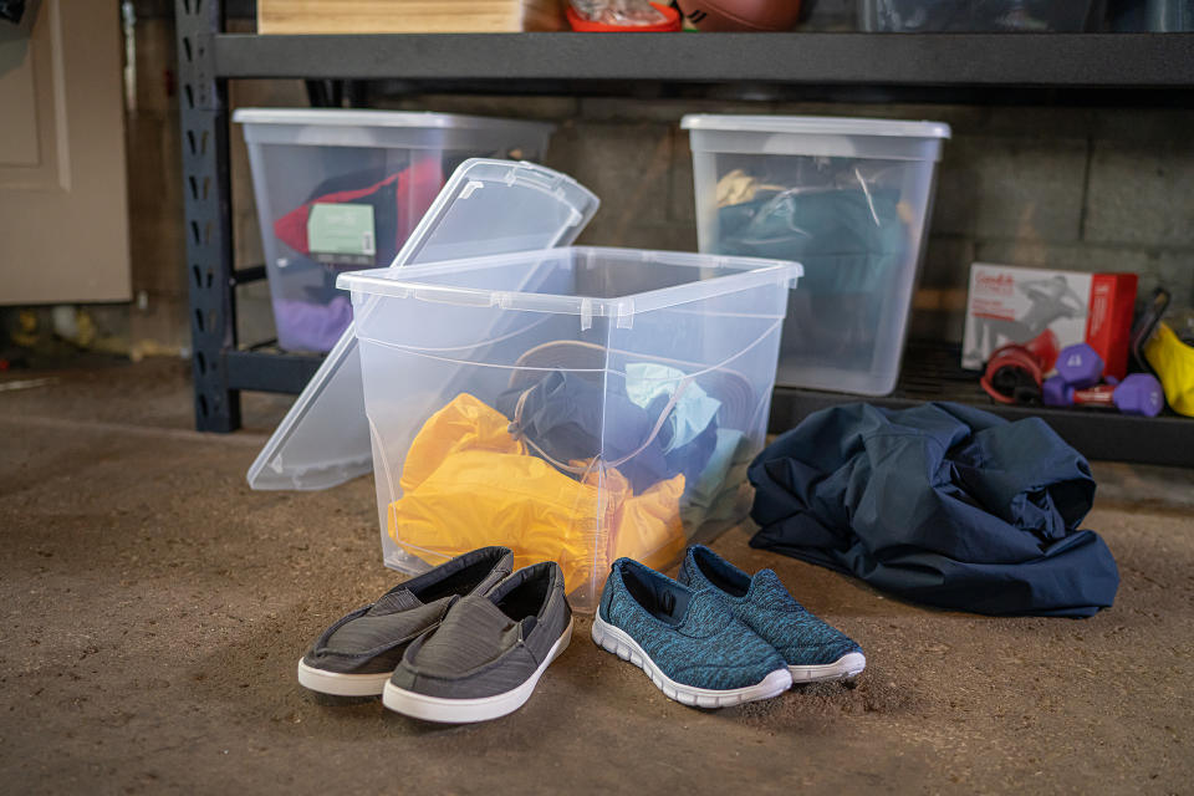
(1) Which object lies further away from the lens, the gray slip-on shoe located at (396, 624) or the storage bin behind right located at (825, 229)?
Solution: The storage bin behind right is farther.
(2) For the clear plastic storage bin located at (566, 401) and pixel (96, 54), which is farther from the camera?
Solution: Pixel (96, 54), I'd say.
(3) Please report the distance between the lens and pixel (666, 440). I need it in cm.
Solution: Roughly 171 centimetres from the viewpoint.
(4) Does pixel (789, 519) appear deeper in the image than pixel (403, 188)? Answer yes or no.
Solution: no
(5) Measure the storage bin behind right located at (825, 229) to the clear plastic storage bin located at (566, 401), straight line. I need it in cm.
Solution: The distance is about 64 centimetres.
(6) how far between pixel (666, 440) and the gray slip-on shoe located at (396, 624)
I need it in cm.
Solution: Just about 40 centimetres.
